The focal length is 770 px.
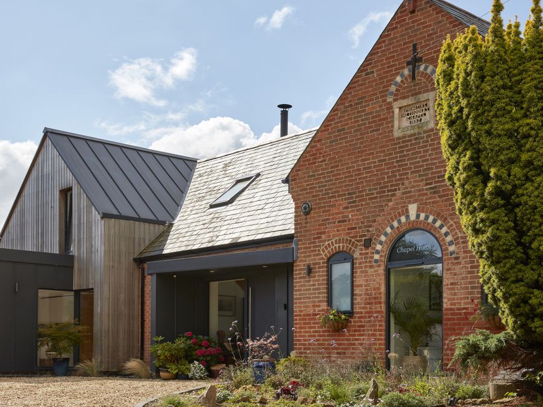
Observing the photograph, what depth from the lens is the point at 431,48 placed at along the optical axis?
12.4 metres

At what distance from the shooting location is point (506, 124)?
28.2 feet

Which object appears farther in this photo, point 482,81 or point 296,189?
point 296,189

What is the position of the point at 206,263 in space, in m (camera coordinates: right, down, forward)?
(-1.41, 1.29, 16.50)

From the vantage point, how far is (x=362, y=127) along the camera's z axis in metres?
13.3

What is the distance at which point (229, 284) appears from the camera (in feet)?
58.9

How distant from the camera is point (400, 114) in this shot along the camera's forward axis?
12.8 m

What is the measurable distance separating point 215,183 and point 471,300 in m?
10.4

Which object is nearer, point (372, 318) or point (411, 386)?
point (411, 386)

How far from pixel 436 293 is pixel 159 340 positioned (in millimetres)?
7316

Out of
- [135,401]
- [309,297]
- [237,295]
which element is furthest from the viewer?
[237,295]

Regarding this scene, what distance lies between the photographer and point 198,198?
2045cm

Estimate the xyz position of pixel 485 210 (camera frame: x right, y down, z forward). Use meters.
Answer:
(2.39, 0.08, 8.59)

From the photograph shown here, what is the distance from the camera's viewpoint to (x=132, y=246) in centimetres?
1889

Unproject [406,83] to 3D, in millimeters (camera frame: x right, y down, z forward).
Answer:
(2246, -1984, 12733)

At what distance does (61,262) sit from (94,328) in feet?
6.64

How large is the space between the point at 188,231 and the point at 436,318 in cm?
791

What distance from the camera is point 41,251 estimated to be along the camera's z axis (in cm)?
2023

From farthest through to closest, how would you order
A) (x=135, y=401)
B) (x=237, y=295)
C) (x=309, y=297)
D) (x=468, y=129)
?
(x=237, y=295)
(x=309, y=297)
(x=135, y=401)
(x=468, y=129)

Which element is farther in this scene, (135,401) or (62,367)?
(62,367)

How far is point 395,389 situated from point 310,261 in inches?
168

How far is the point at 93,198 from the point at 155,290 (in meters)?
3.01

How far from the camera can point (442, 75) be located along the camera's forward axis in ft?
31.5
